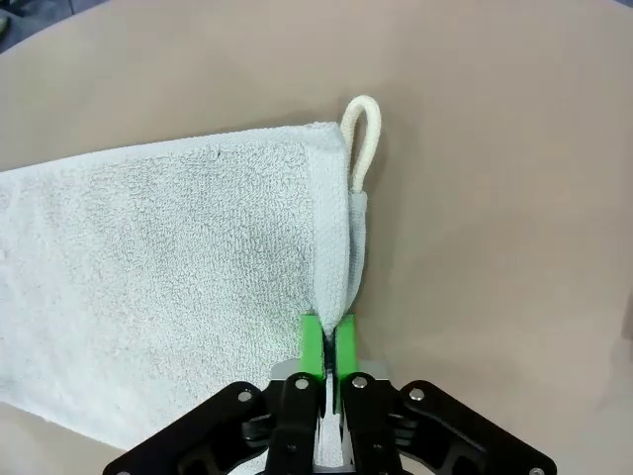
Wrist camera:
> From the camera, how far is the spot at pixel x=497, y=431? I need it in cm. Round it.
That's 8 centimetres.
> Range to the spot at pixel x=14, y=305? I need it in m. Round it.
0.19 metres, roughly.
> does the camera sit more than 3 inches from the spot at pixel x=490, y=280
Yes.
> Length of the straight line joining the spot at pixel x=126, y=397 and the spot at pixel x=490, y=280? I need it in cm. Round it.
The distance is about 22 centimetres.
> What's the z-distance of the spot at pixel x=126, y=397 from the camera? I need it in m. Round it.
Around 0.19 metres.
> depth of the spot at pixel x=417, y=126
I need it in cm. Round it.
Estimated at 13 centimetres.
